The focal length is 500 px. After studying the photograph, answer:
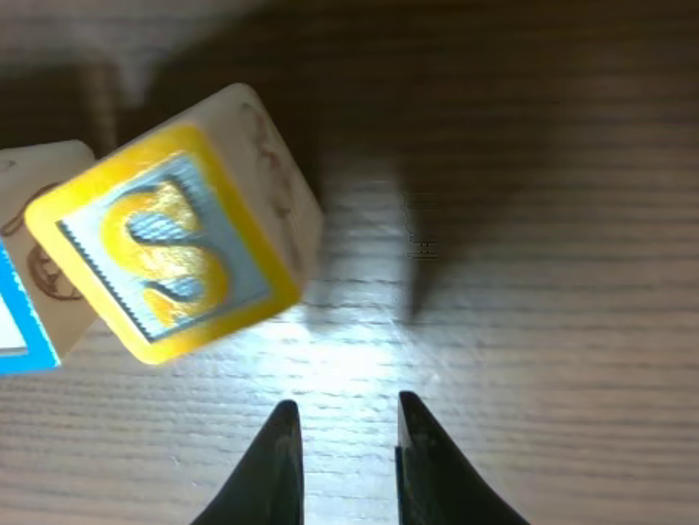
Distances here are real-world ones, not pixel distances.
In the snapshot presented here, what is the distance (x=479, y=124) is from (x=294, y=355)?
0.206ft

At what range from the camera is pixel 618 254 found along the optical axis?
0.098 meters

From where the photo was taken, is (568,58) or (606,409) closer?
(568,58)

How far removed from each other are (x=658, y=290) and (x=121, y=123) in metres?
0.109

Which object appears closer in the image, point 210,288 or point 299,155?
point 210,288

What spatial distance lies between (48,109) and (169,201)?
0.143ft

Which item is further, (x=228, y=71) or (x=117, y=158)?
(x=228, y=71)

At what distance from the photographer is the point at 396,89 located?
8.5cm

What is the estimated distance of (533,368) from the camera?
0.112 meters

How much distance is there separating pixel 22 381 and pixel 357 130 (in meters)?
0.103

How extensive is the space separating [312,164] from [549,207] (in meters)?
0.045

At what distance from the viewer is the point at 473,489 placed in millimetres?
62

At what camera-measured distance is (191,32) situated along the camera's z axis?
82 millimetres

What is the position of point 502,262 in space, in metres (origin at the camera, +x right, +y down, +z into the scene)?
(0.030, 0.000, 0.100)

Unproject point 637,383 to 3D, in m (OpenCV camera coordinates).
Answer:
(0.064, 0.027, 0.113)

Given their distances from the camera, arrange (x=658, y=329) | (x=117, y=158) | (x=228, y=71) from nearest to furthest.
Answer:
(x=117, y=158) → (x=228, y=71) → (x=658, y=329)

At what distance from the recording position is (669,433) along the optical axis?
11.9 centimetres

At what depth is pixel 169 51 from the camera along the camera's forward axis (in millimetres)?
83

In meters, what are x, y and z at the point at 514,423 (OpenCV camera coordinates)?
(0.039, 0.038, 0.120)

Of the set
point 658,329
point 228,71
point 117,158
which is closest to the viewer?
point 117,158

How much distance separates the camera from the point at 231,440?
126 millimetres

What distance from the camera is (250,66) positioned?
0.276 feet

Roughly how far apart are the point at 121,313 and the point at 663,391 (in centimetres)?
11.4
